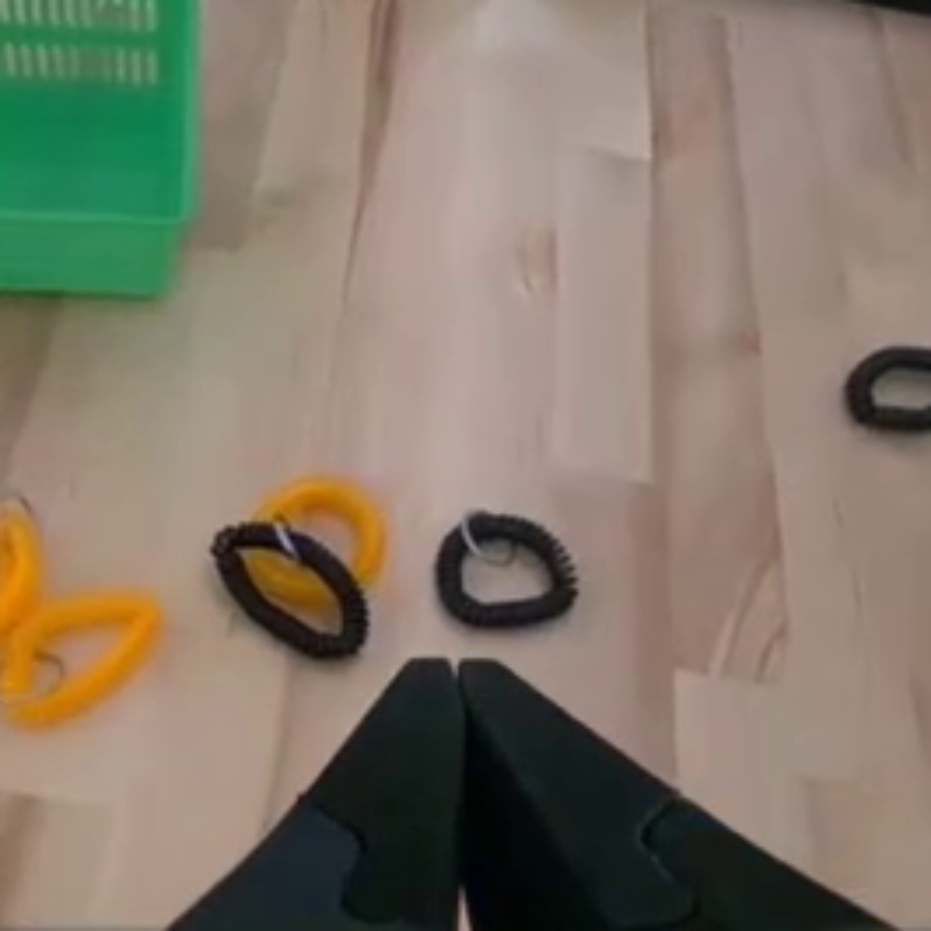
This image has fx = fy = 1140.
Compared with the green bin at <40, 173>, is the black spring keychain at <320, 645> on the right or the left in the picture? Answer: right
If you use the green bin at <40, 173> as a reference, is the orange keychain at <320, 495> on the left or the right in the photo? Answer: right
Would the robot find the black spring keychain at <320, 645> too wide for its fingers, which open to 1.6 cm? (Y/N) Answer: Y
